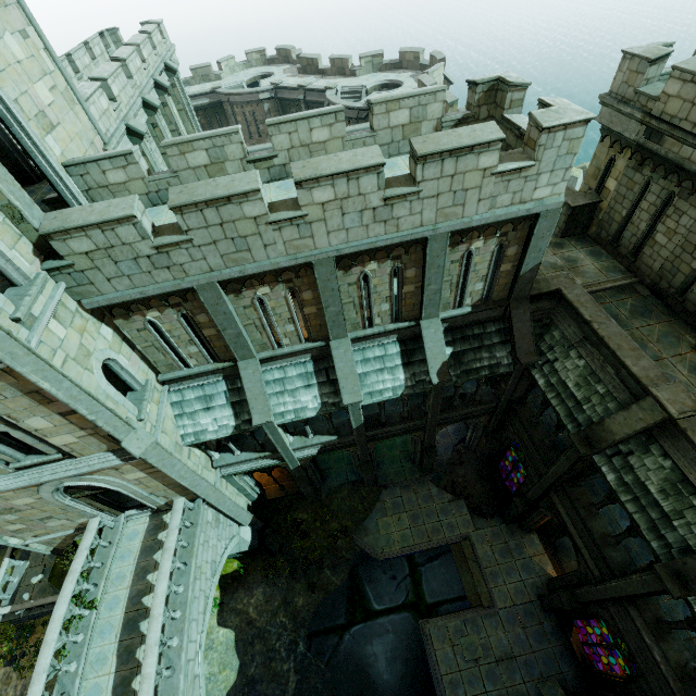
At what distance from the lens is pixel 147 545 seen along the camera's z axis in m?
13.0

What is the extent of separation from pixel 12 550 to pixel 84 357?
16.4 meters

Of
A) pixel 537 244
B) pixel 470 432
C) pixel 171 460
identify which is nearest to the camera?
pixel 537 244

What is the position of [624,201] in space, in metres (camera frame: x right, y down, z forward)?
(10.19, -5.39, 12.81)

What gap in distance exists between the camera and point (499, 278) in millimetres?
11508

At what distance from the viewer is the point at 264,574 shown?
675 inches

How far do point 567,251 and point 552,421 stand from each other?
7.18m

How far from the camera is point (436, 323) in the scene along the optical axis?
39.4 feet

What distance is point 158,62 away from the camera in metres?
19.4

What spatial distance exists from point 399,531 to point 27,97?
69.6 feet

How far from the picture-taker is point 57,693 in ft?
33.2

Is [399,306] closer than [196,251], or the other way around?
[196,251]

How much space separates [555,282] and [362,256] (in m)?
7.57

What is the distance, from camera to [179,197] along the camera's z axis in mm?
7637

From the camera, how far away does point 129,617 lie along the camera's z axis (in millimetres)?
11367

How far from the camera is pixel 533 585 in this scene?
1599 centimetres

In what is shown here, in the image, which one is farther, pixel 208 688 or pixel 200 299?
pixel 208 688

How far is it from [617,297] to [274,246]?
1226 cm

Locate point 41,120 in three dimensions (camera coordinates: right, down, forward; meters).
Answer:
(-8.06, -6.00, 9.16)

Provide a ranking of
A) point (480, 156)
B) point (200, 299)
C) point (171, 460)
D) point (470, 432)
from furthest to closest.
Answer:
point (470, 432)
point (171, 460)
point (200, 299)
point (480, 156)

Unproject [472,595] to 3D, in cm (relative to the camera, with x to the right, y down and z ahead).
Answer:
(578, 1149, 1616)

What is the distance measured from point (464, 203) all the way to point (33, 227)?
10.1 m

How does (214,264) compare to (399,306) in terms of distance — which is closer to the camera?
(214,264)
